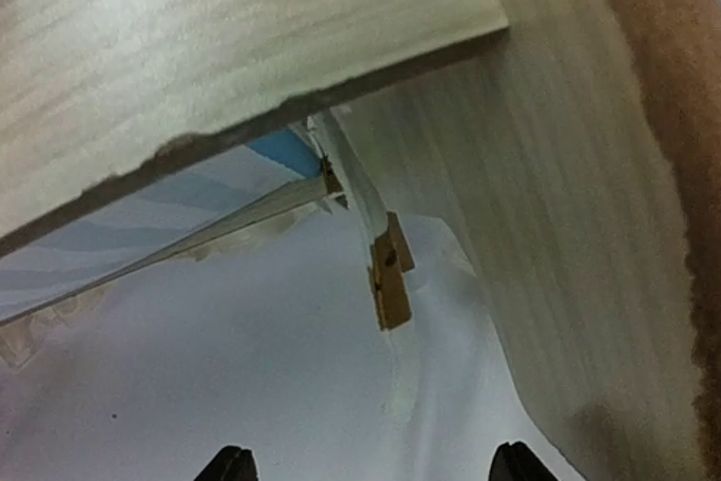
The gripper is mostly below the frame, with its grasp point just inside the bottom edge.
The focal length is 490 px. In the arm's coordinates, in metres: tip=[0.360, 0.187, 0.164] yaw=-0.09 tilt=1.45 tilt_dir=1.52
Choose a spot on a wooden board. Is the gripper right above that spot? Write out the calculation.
Wooden board: at (128, 26)
Going straight down, the gripper lands at: (374, 470)
Gap right in the picture ≈ -0.004 m
Gap up in the picture ≈ 0.006 m
Picture right, in the arm's axes = (cos(yaw), sin(yaw)) = (cos(-0.09), sin(-0.09)) = (0.996, -0.090)
Picture up, in the arm's axes = (-sin(yaw), cos(yaw)) = (0.090, 0.996)
Move = gap right · picture right + gap up · picture up = -0.004 · (0.996, -0.090) + 0.006 · (0.090, 0.996) = (-0.003, 0.006) m
Target = tip + move = (0.360, 0.187) + (-0.003, 0.006) = (0.357, 0.193) m
Distance to move = √((-0.003)² + 0.006²) = 0.007 m
Lined up (within 0.02 m)? 0.007 < 0.02, so yes
